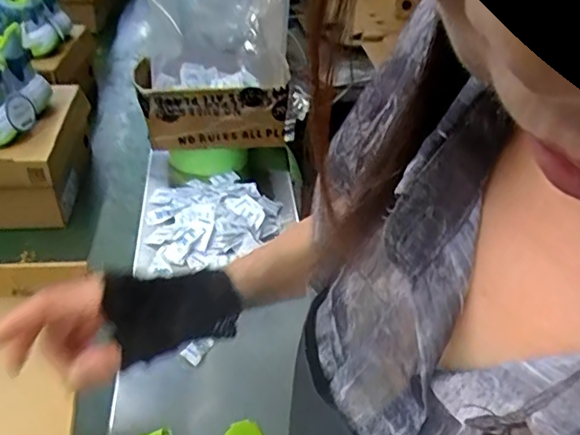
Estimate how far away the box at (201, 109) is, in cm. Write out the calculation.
Edge pixels: (137, 99), (287, 109)
Real size ≈ 24.5 cm
Size in pixels = √((287 - 137)² + (109 - 99)²) = 150 px
Focal length ≈ 570 px
Depth = focal length · real size / size in pixels = 570 · 24.5 / 150 = 93.1 cm
